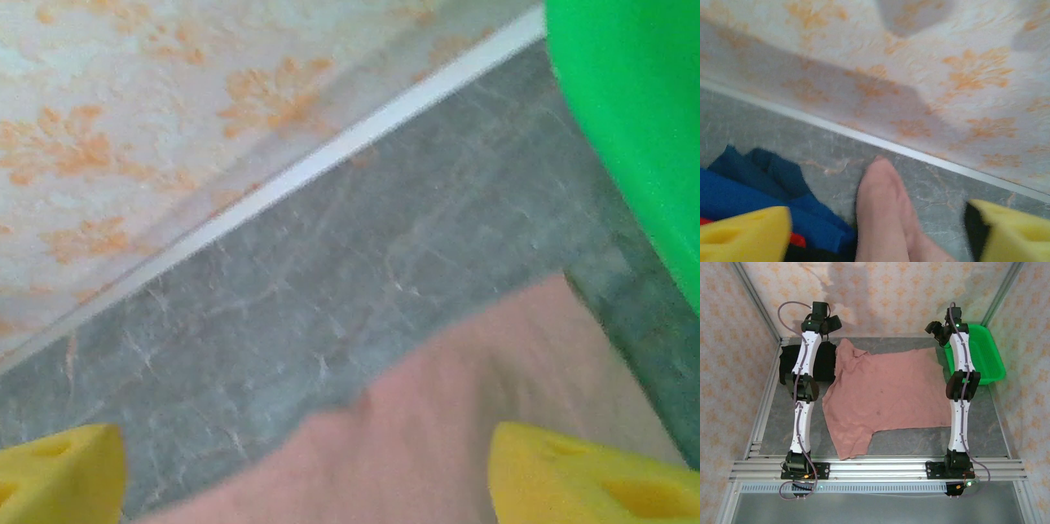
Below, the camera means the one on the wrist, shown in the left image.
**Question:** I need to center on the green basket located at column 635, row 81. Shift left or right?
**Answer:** Pretty sure it's right.

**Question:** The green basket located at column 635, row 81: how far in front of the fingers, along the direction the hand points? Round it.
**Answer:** That'd be 0.03 metres.

